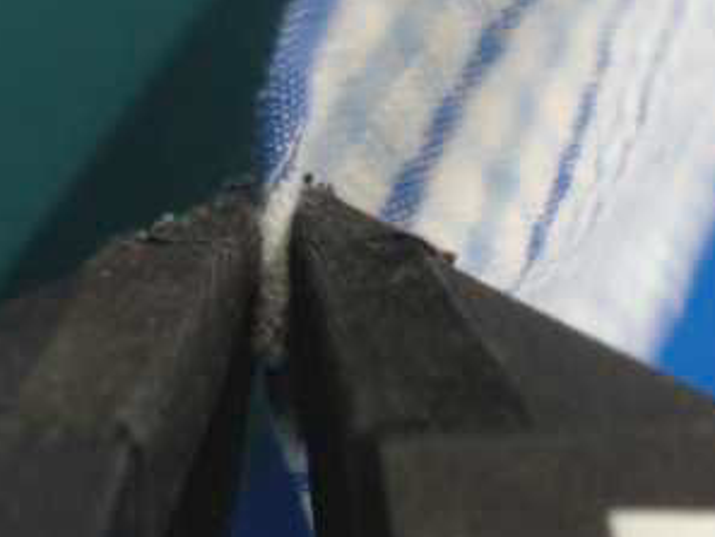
<question>If I'm looking through this camera, how far away is the surface at column 564, row 521 (inches)? Just the number.</question>
<answer>3.5</answer>
<question>Depth difference? the surface at column 713, row 278 vs. the surface at column 56, row 490. (in inches) Just the number.</question>
<answer>13.4</answer>
<question>what is distance between the surface at column 713, row 278 and the surface at column 18, row 316
(in inches) Just the number.</question>
<answer>13.3</answer>
<question>Distance of the surface at column 1, row 25 relative to the surface at column 711, row 470 (inches)? Just the number.</question>
<answer>12.5</answer>
<question>Depth estimate for the surface at column 1, row 25, please. (in inches) Just the number.</question>
<answer>15.0</answer>
<question>Is the distance from the camera to the surface at column 18, row 316 smaller than the distance from the camera to the surface at column 711, row 470?</question>
<answer>No</answer>
<question>Estimate the camera's range to the surface at column 376, row 256. (in inches) Just the number.</question>
<answer>5.2</answer>
